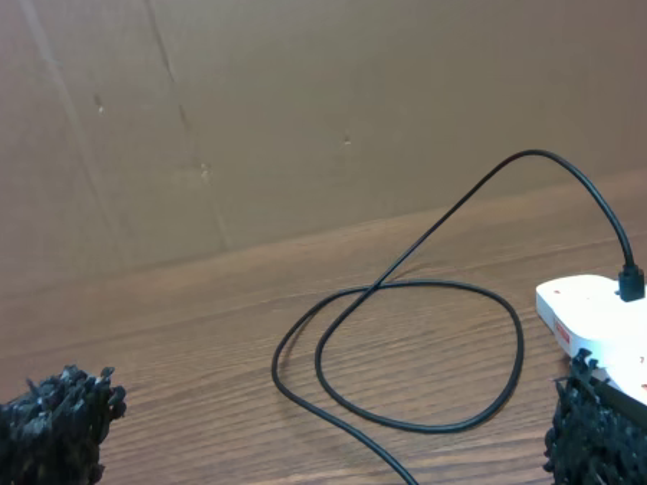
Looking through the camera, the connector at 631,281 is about twenty-nine centimetres away.
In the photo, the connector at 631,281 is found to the right of the gripper.
